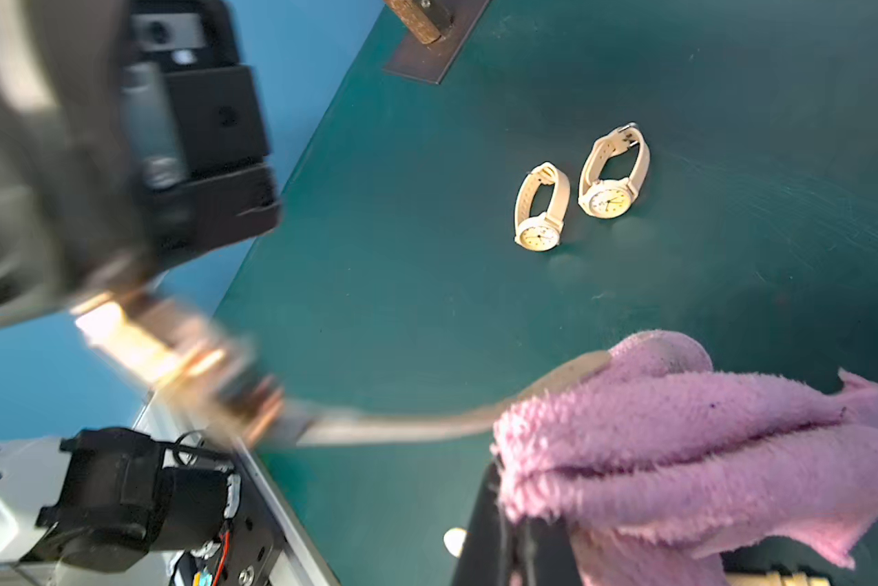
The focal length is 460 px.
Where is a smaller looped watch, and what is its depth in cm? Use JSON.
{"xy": [535, 230], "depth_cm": 35.3}
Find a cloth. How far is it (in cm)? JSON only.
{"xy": [595, 466], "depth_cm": 8.6}
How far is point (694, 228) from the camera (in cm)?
31.4
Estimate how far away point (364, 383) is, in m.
0.43
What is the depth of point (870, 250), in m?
0.25
